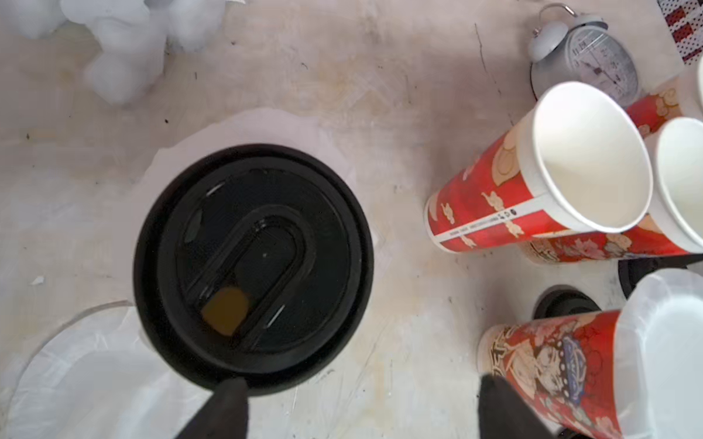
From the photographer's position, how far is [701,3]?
0.591 meters

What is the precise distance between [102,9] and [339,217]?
0.224m

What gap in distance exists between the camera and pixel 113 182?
310 mm

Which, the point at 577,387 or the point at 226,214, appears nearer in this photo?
the point at 226,214

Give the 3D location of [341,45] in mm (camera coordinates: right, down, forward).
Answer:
(-10, -170, 396)

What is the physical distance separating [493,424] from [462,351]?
288mm

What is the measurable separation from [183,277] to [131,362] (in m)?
0.197

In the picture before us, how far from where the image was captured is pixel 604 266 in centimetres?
42.6

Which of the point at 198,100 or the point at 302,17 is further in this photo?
the point at 302,17

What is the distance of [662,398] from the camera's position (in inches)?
7.86

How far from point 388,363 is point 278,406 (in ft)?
0.302

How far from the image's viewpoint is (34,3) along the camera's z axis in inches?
11.41

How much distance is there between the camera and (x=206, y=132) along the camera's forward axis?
176 millimetres

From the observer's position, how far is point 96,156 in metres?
0.310

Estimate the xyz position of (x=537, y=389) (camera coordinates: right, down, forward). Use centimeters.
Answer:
(13.0, 10.9, 28.4)

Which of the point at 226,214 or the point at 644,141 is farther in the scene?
the point at 644,141

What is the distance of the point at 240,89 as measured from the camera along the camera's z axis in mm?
355
